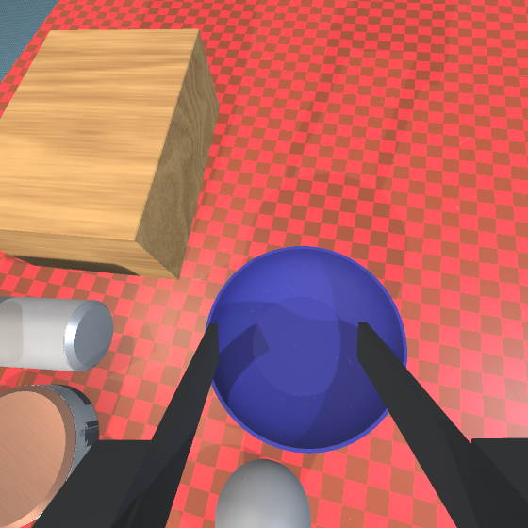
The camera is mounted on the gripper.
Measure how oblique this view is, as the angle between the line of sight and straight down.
About 22°.
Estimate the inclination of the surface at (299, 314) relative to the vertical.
About 90°.
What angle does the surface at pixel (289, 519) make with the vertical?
About 51°.
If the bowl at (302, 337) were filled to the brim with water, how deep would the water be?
About 3.9 cm.
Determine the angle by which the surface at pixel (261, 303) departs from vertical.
About 56°.
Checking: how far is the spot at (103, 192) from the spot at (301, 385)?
About 19.8 cm.
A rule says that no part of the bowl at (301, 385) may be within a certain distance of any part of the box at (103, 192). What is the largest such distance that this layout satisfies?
About 5.3 cm.
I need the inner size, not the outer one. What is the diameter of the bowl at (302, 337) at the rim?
About 12.9 cm.
